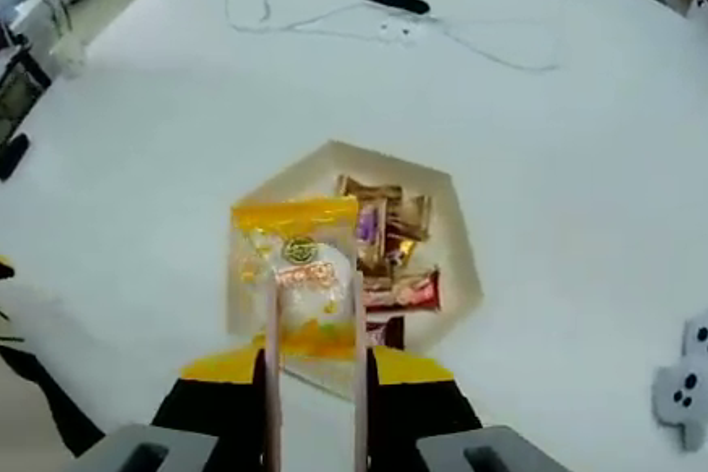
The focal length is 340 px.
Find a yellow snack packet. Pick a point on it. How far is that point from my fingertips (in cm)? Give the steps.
Where the fingertips would meet: at (345, 329), depth ≈ 12.8 cm
Yellow snack packet: at (298, 248), depth ≈ 14.4 cm
Ahead = object depth − fingertip depth = 14.4 − 12.8 = 1.6 cm
Right of the fingertips ≈ -1.9 cm
Down from the fingertips ≈ -3.0 cm
Total distance = √(ahead² + right² + down²) = √(1.6² + (-1.9)² + (-3.0)²) = 3.9 cm
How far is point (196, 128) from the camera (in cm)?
40.4
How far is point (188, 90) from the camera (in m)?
0.448
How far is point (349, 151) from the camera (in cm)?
31.2
